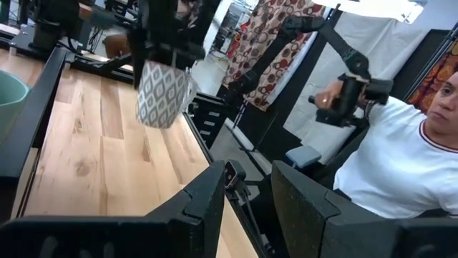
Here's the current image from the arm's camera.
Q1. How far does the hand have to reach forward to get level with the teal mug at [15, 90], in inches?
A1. 4.9in.

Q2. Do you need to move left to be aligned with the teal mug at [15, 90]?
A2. Yes.

